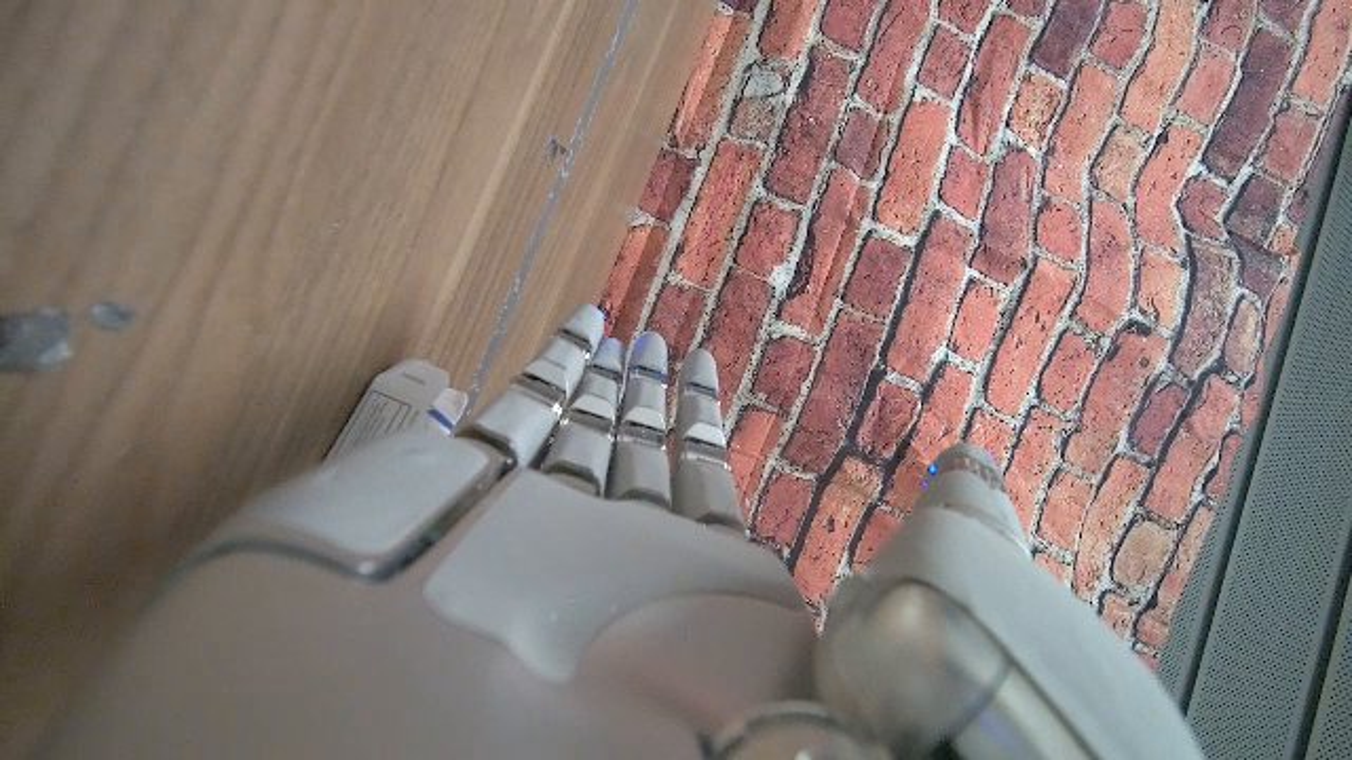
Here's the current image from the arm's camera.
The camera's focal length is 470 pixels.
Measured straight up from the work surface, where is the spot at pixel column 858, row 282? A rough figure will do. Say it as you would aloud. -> two hundred eighty-one millimetres
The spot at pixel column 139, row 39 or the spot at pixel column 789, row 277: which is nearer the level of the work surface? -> the spot at pixel column 139, row 39
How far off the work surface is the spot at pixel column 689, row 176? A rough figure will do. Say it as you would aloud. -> forty-five millimetres
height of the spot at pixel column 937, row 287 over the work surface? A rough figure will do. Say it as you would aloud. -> three hundred seventy-three millimetres
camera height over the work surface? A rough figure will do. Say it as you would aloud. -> one hundred seventeen millimetres
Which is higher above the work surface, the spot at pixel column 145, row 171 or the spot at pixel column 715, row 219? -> the spot at pixel column 715, row 219
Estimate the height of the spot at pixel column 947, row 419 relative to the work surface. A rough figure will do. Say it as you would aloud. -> four hundred forty-five millimetres
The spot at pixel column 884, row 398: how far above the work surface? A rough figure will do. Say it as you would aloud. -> three hundred sixty-one millimetres
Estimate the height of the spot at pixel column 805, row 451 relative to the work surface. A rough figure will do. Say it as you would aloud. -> two hundred ninety-nine millimetres
